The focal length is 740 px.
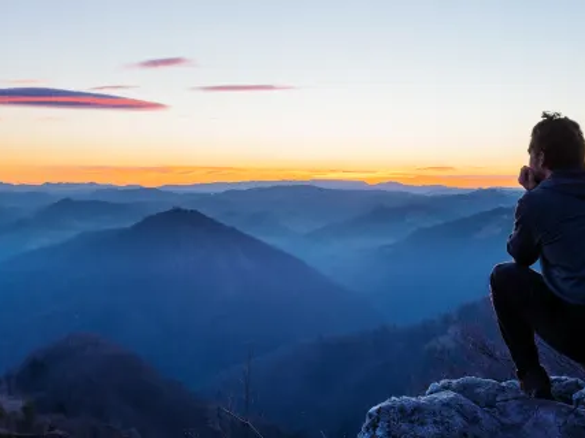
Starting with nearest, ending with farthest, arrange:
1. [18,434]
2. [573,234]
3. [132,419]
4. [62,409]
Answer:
[573,234] → [18,434] → [62,409] → [132,419]

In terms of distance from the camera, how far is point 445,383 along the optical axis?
19.2 ft

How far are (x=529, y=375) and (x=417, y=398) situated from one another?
867 mm

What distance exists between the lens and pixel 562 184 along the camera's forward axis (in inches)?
189

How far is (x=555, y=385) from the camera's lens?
5984 mm

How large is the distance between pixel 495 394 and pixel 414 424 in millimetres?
860

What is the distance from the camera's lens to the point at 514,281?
5.19 metres

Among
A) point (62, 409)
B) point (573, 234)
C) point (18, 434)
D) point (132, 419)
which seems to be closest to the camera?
point (573, 234)

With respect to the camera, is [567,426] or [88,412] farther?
[88,412]

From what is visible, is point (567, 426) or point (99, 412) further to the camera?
point (99, 412)

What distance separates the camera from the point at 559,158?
5.04 m

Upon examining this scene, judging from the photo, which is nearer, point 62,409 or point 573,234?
point 573,234

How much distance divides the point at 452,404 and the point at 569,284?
3.70 ft

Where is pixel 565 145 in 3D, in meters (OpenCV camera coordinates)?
(1.83, -0.49, 5.02)

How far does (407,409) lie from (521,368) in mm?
970

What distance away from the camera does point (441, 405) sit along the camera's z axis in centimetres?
505

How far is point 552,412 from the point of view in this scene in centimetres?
499

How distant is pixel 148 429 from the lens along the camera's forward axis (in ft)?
241

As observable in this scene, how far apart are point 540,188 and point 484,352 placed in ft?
10.8

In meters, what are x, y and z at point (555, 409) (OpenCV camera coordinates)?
(1.77, 1.28, 5.02)

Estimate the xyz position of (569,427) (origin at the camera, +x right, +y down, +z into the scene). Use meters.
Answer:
(1.79, 1.35, 4.84)

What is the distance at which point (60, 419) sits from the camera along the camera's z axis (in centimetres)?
4726

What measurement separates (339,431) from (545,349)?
62.2m
